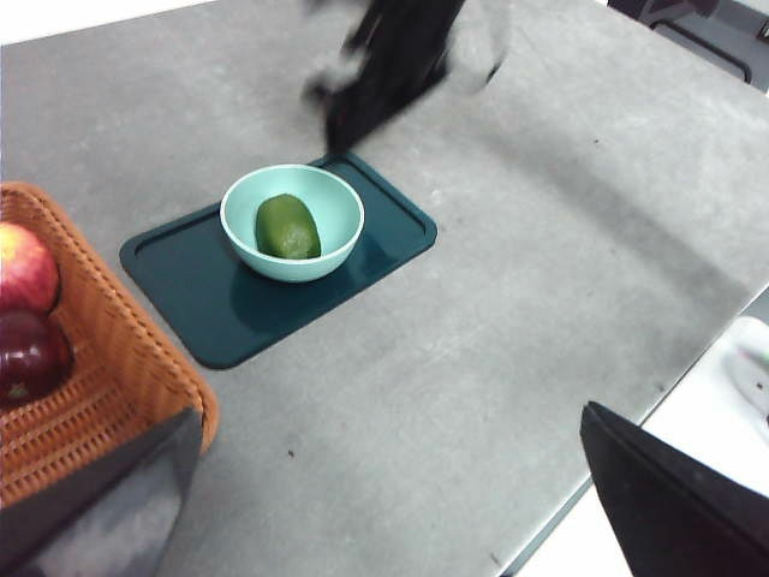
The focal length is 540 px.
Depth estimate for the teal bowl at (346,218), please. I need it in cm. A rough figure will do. 50 centimetres
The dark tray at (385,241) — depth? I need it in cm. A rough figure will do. 54 centimetres
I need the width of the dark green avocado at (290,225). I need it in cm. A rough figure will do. 5 centimetres
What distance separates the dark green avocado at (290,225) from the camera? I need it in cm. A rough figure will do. 47 centimetres
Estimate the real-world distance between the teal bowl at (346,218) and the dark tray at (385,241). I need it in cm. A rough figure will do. 6 centimetres
